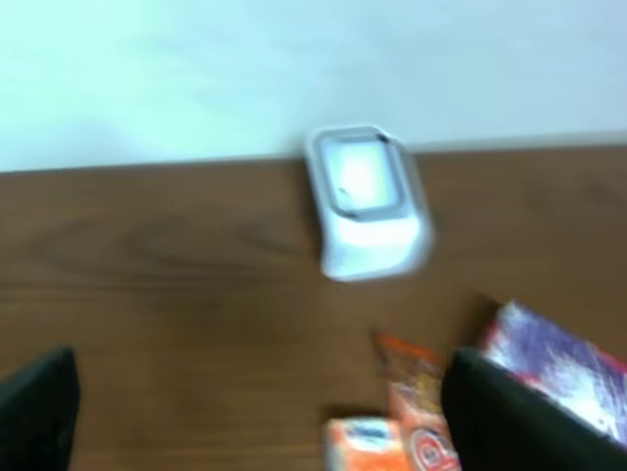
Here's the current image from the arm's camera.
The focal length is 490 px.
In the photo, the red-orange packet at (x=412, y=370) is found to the right of the gripper.
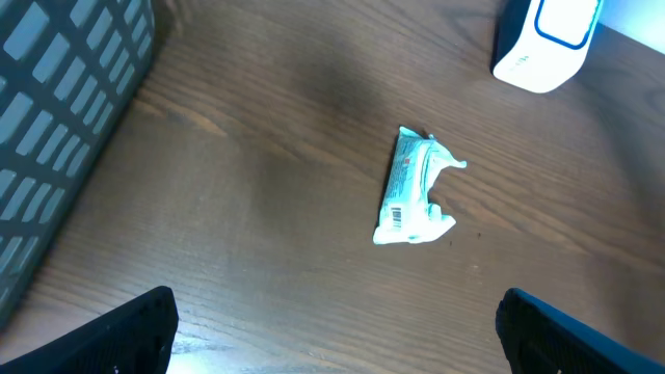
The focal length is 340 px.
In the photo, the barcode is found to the right of the gripper.
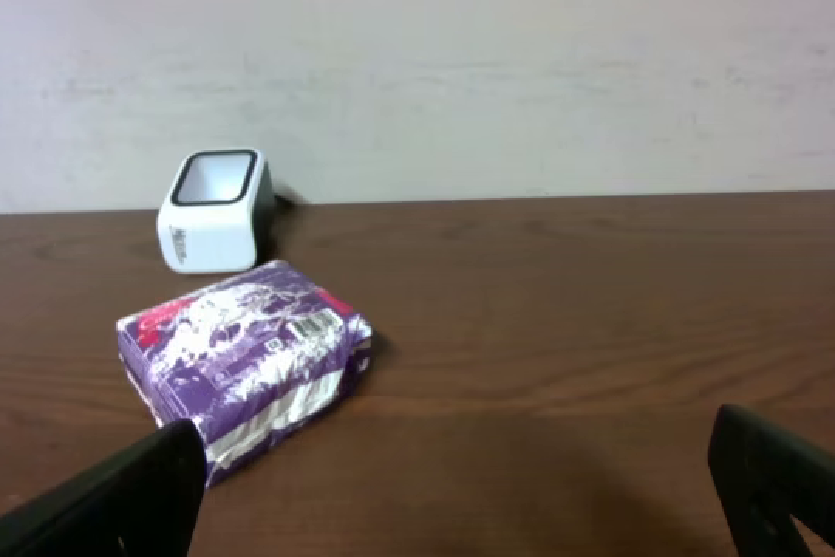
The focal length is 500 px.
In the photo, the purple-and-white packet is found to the left of the gripper.
